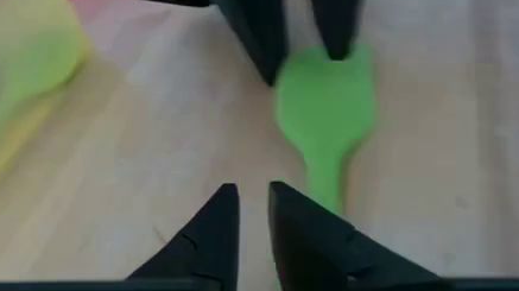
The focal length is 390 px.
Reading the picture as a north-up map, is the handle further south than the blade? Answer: yes
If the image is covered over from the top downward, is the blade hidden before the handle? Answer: yes
